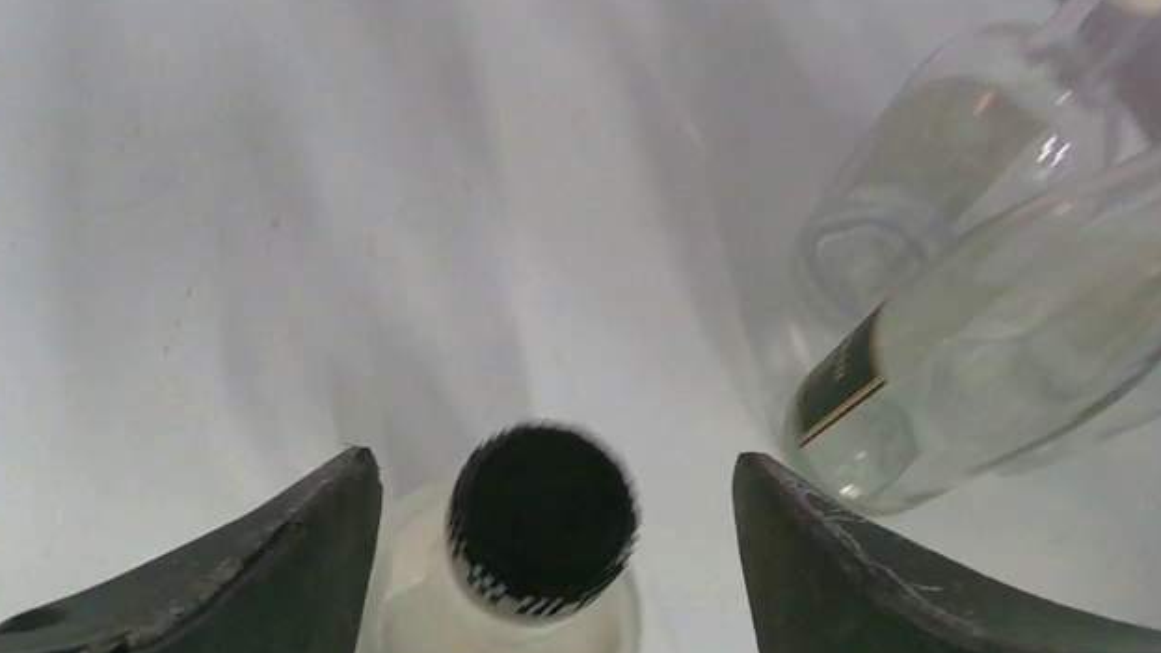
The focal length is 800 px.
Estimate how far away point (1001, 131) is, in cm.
33.1
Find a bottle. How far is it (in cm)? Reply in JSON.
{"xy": [1018, 333], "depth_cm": 26.7}
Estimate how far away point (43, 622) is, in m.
0.07
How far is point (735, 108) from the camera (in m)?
0.50
